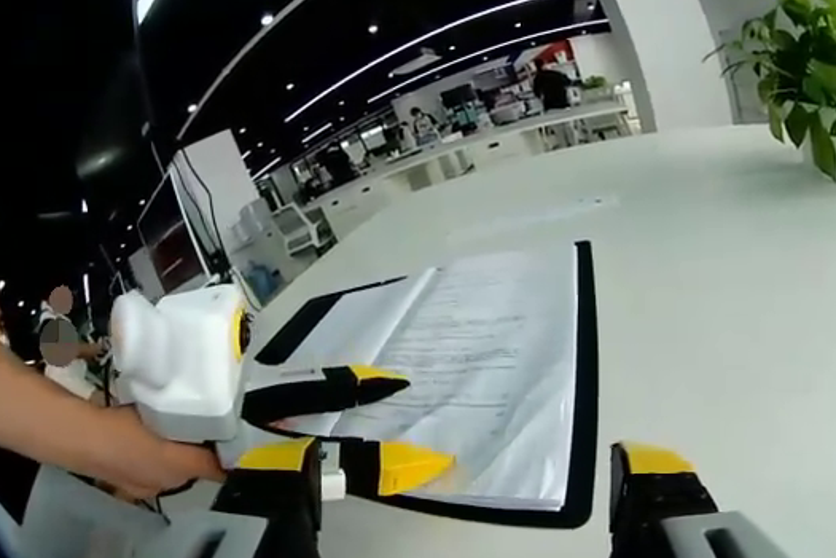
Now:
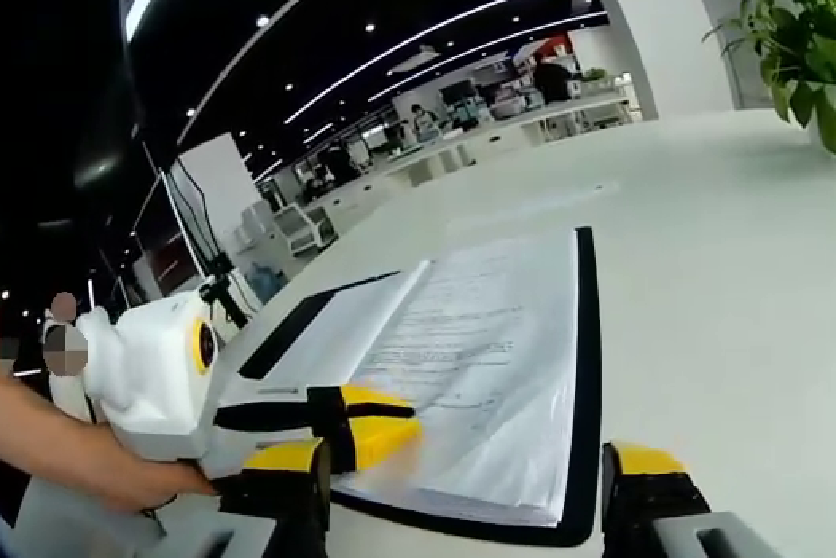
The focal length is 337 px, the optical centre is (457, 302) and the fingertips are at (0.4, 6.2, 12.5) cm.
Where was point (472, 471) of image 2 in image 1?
[484, 464]
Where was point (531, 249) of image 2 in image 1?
[533, 260]
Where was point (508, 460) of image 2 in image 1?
[518, 456]
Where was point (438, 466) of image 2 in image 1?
[451, 460]
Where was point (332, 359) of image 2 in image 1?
[342, 359]
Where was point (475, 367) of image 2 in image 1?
[483, 370]
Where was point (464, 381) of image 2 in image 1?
[473, 383]
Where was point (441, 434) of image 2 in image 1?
[453, 431]
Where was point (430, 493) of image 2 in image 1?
[443, 484]
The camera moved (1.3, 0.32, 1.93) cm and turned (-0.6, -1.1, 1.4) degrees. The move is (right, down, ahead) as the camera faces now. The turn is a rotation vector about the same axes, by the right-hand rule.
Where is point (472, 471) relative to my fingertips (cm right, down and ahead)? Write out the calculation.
Same point in image 1: (484, 464)
Lens distortion: too large to triangulate
Estimated depth ≈ 15.2 cm
Right of the camera ≈ 0.7 cm
Down from the camera ≈ 8.4 cm
Offset = (right, down, depth) - fingertips = (0.7, 8.4, 15.2) - (0.4, 6.2, 12.5) = (0.3, 2.2, 2.7) cm
Between the fingers? no
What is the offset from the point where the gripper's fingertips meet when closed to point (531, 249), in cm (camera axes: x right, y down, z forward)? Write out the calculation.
Same point in image 1: (533, 260)
Lens distortion: small
Without the rotation = (533, 260) rotated by (0.6, 1.1, -1.4) degrees = (539, 254)
Parallax in x = 539 - 531 = 8 px, too small to triangulate
Estimated depth ≈ 34.6 cm
Right of the camera = (x - centre x) × depth / focal length = (531 - 457) × 34.6 / 337 = 7.6 cm
Down from the camera = (y - centre y) × depth / focal length = (249 - 302) × 34.6 / 337 = -5.4 cm
Offset = (right, down, depth) - fingertips = (7.6, -5.4, 34.6) - (0.4, 6.2, 12.5) = (7.2, -11.6, 22.1) cm
Between the fingers? no
